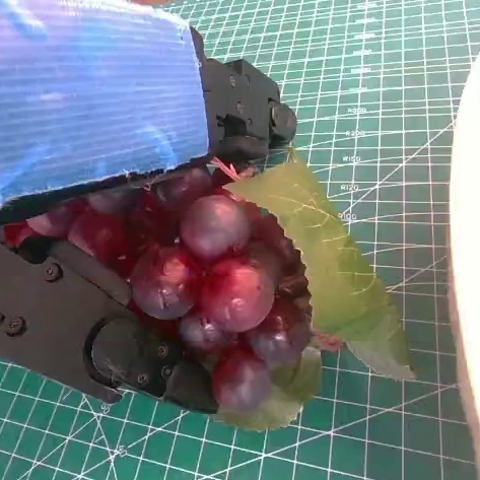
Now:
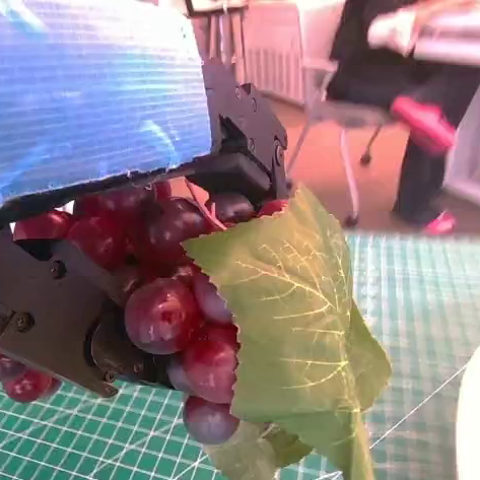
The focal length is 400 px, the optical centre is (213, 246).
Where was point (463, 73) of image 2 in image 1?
out of view
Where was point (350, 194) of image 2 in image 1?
out of view
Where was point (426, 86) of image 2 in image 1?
out of view
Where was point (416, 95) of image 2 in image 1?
out of view
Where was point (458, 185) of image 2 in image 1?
out of view
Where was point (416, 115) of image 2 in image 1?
out of view
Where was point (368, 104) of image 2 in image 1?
out of view
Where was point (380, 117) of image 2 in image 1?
out of view
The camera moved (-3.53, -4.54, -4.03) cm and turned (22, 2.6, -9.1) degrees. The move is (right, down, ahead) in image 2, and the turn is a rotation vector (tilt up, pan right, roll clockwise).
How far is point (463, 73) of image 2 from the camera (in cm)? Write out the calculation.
In image 1: out of view, so can't triangulate
Depth by eye ≈ 133.1 cm
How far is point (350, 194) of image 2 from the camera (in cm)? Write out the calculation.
In image 1: out of view, so can't triangulate
Depth by eye ≈ 194.6 cm
